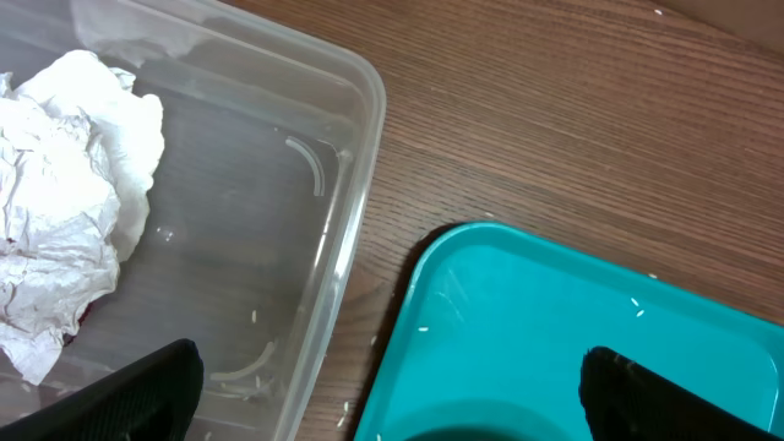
Prompt: If the image centre were the origin and the x-axis pointed left, would the white tissue seen at [80, 128]'s x value be positive or negative?
Response: Positive.

Prompt: To set a sponge in the same half of the image as the part of the teal tray seen at [516, 301], should the robot put it in the left or right half?
Response: Right.

Prompt: Is the white tissue seen at [80, 128] farther from the left or right edge of the photo?
Response: Right.

